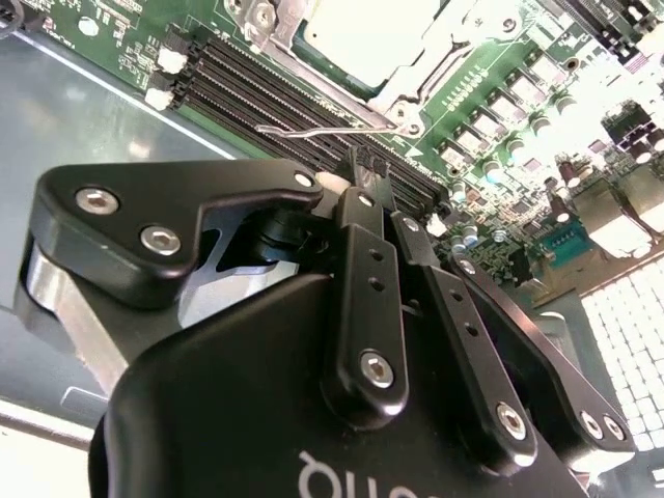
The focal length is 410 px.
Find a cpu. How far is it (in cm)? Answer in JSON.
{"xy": [379, 31], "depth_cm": 16.3}
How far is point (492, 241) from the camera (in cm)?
24.3
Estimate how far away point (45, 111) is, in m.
0.169
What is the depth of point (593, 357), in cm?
19.2
